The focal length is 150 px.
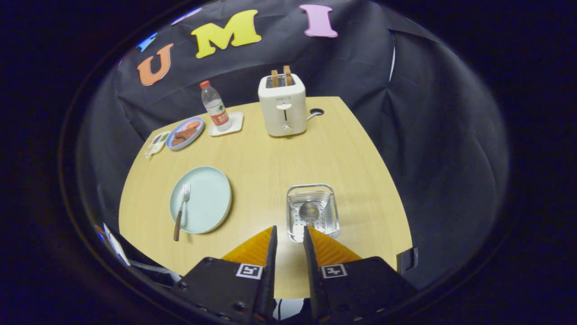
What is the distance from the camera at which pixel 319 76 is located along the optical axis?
64.2 cm

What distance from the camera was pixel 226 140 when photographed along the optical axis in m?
0.472

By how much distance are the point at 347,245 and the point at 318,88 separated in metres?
0.829

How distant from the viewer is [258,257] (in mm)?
80

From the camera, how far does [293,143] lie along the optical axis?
1.446ft

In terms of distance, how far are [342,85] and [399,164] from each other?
0.645 meters

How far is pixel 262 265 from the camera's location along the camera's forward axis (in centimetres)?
7.1

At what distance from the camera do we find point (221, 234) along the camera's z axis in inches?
10.50

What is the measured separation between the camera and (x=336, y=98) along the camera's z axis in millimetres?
640

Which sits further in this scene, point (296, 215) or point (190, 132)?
point (190, 132)

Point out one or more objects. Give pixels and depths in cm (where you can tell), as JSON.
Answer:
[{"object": "fork", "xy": [181, 211], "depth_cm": 27.6}, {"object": "white toaster", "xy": [283, 110], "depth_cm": 35.6}, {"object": "water bottle", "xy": [215, 107]}, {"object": "wire cutlery holder", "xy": [334, 212]}, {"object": "spoon", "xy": [309, 212], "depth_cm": 25.7}, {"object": "pale green plate", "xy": [211, 194], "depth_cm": 33.2}]

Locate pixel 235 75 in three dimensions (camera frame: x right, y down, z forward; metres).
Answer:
(-0.298, -0.536, 0.569)

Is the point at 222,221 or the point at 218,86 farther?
the point at 218,86

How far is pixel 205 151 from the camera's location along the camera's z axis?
44.8 centimetres

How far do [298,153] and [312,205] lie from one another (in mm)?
194

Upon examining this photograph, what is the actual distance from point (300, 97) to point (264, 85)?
0.131m

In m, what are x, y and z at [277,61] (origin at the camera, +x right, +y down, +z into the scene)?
(-0.079, -0.596, 0.544)

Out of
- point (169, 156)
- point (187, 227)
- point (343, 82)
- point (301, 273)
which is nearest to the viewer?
point (301, 273)
